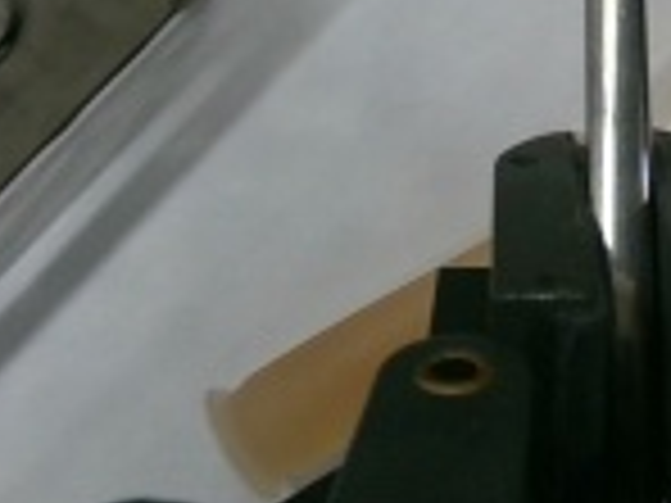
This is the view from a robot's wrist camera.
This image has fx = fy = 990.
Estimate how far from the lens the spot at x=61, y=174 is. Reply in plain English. Maybe 20.4 cm.
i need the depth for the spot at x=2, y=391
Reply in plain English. I'd estimate 19.6 cm.
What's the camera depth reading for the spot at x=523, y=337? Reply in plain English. The spot at x=523, y=337 sits about 7.6 cm away.
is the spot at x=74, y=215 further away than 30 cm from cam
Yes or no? No.
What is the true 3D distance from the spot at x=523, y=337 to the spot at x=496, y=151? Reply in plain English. Just about 11.2 cm.
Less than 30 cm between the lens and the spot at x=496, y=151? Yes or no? Yes.
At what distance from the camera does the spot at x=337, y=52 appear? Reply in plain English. The depth is 19.6 cm.
